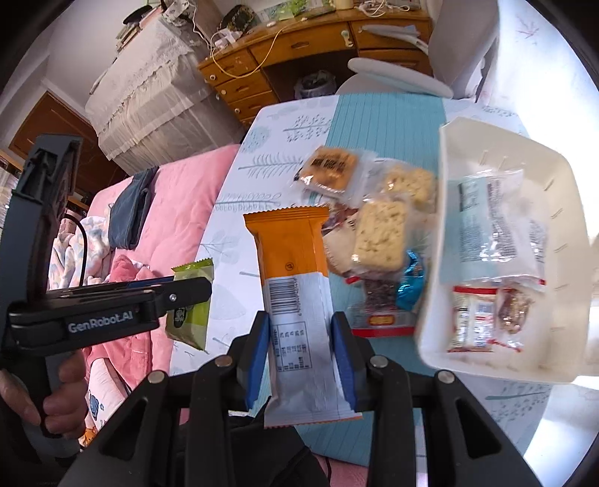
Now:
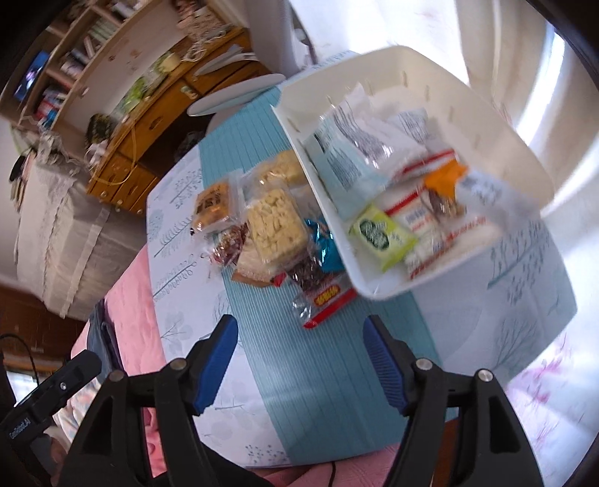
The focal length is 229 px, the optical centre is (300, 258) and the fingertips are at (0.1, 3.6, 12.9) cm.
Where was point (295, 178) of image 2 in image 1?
[419, 202]
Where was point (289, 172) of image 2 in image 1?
[418, 193]
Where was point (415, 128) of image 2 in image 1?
[534, 244]
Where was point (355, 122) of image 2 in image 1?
[502, 206]
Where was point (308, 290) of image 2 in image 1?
[370, 306]
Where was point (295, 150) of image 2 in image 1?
[442, 187]
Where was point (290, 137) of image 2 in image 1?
[445, 172]
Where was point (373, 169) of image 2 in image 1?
[492, 262]
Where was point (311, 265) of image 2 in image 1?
[387, 288]
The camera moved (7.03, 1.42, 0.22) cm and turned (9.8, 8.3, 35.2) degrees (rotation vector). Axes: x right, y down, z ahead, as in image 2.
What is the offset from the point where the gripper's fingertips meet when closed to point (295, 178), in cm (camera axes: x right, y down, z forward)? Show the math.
Match in image 1: (419, 202)
Lens distortion: too large to triangulate
Depth by eye ~ 30.3 cm
Right of the camera ~ -0.6 cm
Down from the camera ~ -11.0 cm
From the fingertips = (right, down, depth) - fingertips = (-0.6, -11.0, 30.3) - (0.1, 3.6, 12.9) = (-0.7, -14.6, 17.4) cm
Between the fingers? no
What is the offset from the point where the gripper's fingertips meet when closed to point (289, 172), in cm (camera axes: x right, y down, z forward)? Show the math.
Match in image 1: (418, 193)
Lens distortion: too large to triangulate
Depth by eye ~ 30.0 cm
Right of the camera ~ -1.5 cm
Down from the camera ~ -11.8 cm
From the fingertips = (right, down, depth) - fingertips = (-1.5, -11.8, 30.0) - (0.1, 3.6, 12.9) = (-1.6, -15.4, 17.1) cm
Between the fingers? no
